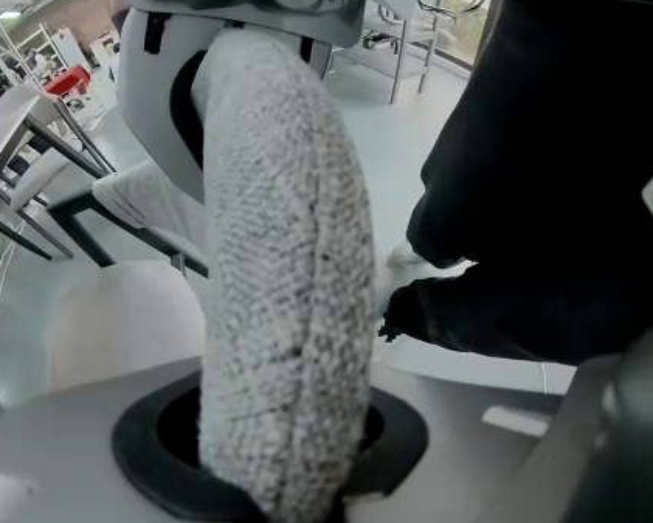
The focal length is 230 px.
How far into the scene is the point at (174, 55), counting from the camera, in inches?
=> 2.0 inches
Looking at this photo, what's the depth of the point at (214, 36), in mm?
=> 55 millimetres
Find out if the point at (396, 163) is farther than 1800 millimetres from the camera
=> No
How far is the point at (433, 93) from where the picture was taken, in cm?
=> 148.8 centimetres
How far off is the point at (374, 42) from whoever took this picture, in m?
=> 1.659 metres
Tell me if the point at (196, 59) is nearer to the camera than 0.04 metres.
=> No
